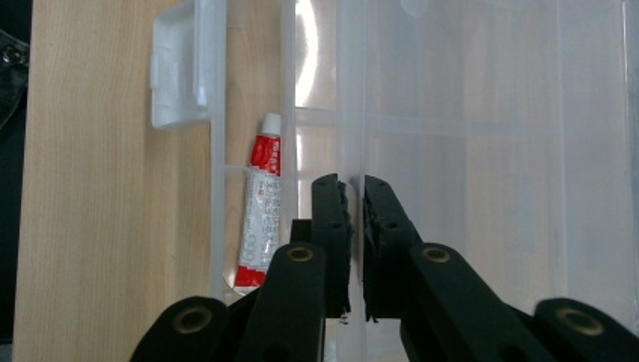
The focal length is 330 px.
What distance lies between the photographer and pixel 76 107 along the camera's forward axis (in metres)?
0.22

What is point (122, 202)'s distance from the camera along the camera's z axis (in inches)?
8.95

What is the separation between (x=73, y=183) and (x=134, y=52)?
10.2 centimetres

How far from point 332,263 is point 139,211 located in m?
0.20

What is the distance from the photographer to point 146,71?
0.24 metres

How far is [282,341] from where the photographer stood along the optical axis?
0.05 metres

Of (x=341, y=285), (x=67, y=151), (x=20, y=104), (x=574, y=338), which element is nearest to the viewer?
(x=574, y=338)

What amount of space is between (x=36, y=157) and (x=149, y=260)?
98mm

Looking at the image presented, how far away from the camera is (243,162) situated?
252mm

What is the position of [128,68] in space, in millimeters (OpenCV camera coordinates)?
(-136, -80, 233)

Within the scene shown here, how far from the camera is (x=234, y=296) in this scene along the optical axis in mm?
245

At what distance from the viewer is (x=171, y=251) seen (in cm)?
23.5

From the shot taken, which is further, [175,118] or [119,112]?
[119,112]

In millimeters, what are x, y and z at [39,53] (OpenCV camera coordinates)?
(-186, -85, 217)

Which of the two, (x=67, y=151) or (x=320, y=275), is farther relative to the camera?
(x=67, y=151)

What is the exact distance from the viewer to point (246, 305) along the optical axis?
0.217ft

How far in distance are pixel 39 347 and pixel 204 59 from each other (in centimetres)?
21.2
